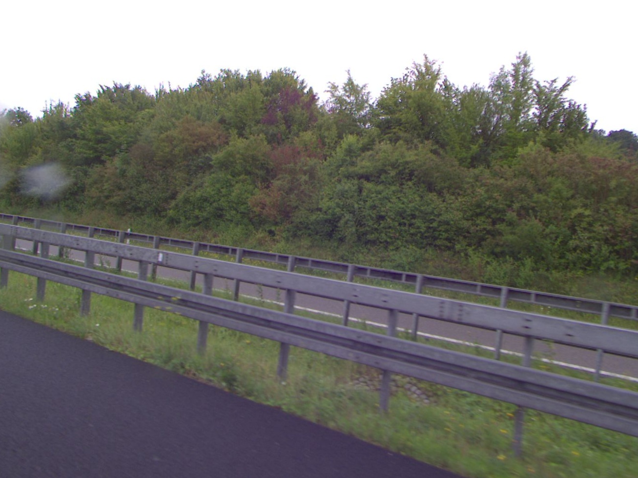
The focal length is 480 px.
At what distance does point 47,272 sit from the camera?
7.65 metres

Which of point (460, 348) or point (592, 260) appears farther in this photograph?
point (592, 260)

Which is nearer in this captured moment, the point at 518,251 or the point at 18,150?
the point at 518,251

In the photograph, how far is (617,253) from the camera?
19500 mm

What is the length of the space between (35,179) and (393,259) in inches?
1320

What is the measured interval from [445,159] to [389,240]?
4.58m

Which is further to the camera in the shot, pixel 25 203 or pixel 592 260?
pixel 25 203

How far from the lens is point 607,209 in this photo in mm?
19389

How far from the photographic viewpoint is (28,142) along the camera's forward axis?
155ft

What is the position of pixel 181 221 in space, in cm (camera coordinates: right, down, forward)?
(-892, -106, 3164)

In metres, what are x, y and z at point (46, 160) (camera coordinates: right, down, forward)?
(-23.74, -6.56, 43.05)

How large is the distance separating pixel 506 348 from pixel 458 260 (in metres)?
14.1

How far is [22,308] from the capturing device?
7.33 metres

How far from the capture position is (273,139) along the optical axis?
33.3m

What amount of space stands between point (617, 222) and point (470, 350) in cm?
1433

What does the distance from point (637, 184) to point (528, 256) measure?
490 centimetres

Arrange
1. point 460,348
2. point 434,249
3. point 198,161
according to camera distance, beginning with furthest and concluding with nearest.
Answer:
point 198,161 > point 434,249 > point 460,348

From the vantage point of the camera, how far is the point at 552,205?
19.5 m

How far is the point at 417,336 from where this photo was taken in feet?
26.5

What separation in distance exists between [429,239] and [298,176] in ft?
27.5

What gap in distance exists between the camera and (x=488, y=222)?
2120cm

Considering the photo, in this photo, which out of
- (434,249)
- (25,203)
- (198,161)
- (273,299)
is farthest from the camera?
(25,203)

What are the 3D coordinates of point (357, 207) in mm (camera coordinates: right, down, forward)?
(1929, -1505, 23718)
